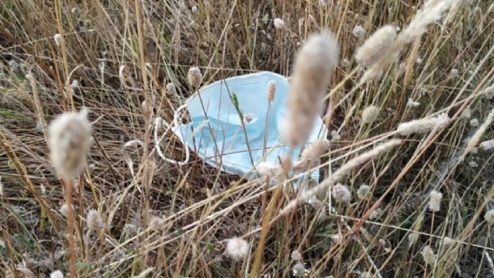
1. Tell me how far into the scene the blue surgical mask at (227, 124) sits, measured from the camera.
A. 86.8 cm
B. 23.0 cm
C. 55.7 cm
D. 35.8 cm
A. 86.8 cm
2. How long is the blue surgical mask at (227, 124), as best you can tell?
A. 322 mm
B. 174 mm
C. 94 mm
B. 174 mm
